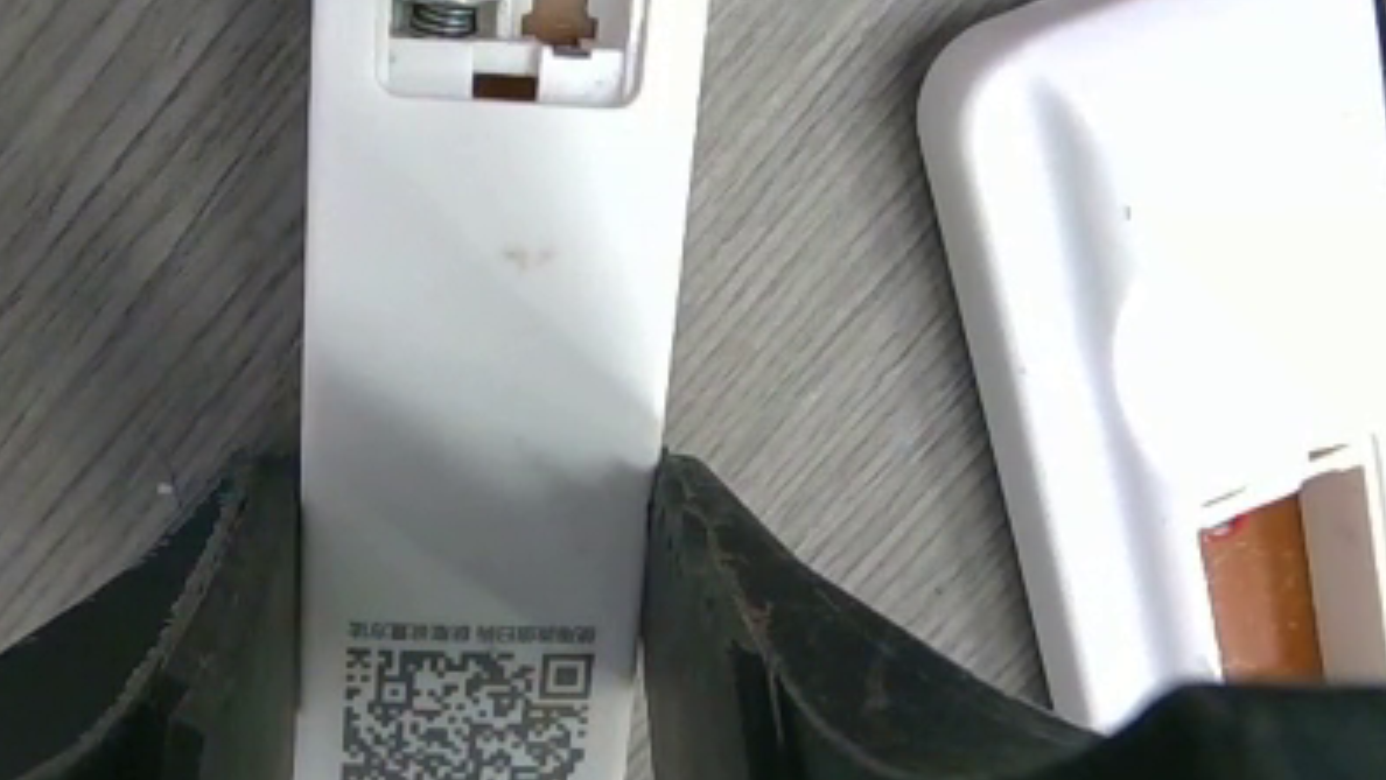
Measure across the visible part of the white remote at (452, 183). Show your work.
Actual size ≈ 3.4 cm
Opposite edges: (306, 179), (687, 190)
Size in the image = √((687 − 306)² + (190 − 179)²) = 381 px
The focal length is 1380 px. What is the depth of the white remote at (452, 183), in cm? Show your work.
Distance from the camera = focal length × actual size / size in the image = 1380 × 3.4 / 381 = 12.3 cm
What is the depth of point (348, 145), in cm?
12.1
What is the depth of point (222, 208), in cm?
14.3
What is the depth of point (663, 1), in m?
0.121
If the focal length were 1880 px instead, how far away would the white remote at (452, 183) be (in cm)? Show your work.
Distance from the camera = focal length × actual size / size in the image = 1880 × 3.4 / 381 = 16.8 cm
